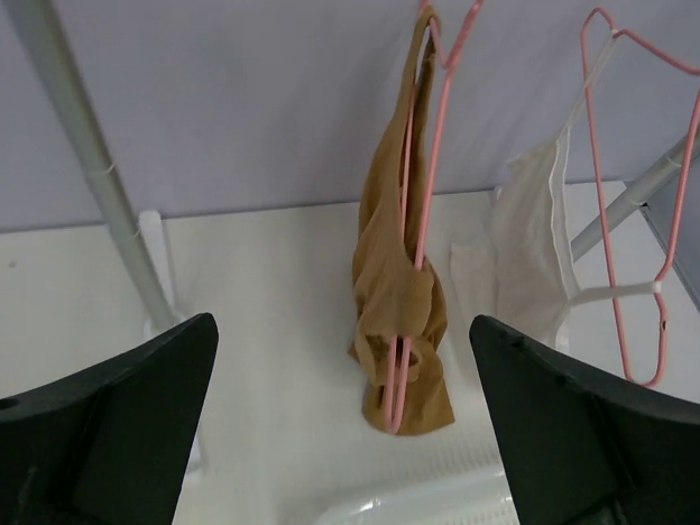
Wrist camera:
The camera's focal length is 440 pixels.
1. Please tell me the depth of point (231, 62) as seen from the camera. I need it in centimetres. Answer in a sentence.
Relative to the camera, point (231, 62) sits at a depth of 44.2 cm.
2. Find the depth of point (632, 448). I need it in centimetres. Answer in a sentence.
Looking through the camera, point (632, 448) is about 6.5 cm away.
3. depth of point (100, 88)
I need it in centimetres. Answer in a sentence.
Point (100, 88) appears at a camera distance of 43.6 cm.
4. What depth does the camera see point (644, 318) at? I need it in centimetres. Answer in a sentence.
The camera is separated from point (644, 318) by 69.8 cm.
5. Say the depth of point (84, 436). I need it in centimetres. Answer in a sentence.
The camera is separated from point (84, 436) by 7.4 cm.
